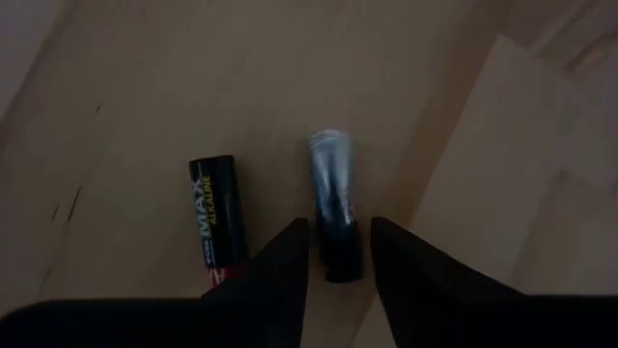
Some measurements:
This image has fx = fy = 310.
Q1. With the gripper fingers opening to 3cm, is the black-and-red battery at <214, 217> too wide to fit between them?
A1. no

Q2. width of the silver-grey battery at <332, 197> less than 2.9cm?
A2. yes

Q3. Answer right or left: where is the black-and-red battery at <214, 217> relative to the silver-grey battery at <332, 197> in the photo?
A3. left

